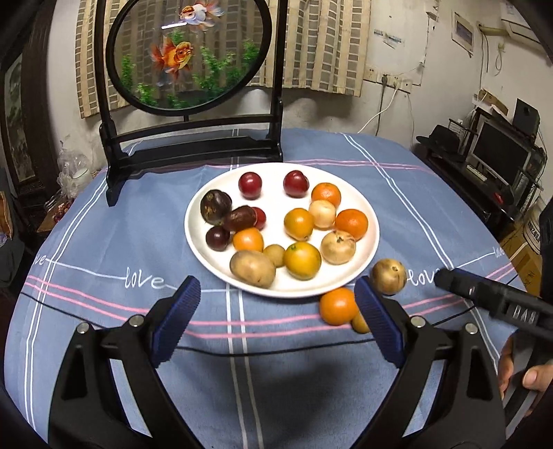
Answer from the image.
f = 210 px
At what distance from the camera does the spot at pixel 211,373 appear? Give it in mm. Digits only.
146

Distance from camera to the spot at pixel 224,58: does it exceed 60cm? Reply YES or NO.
NO

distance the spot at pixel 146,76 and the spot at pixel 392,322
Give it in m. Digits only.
0.444

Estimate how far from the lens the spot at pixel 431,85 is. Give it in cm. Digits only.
84.7

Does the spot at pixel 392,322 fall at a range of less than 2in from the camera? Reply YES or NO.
NO

